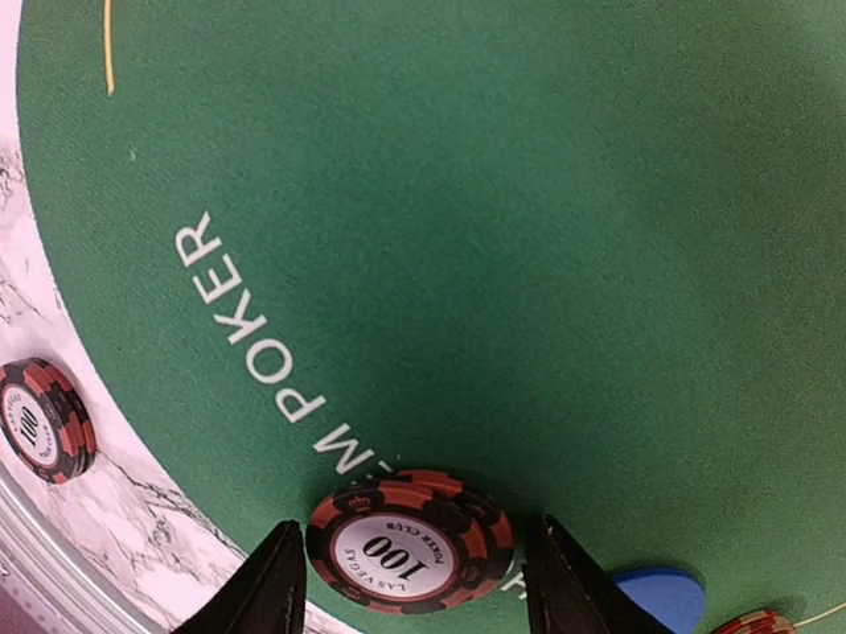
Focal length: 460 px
To line the gripper up with the blue button @ (658,595) in its own frame, it must move 0.019 m down.
The side of the gripper that the blue button @ (658,595) is on is the right.
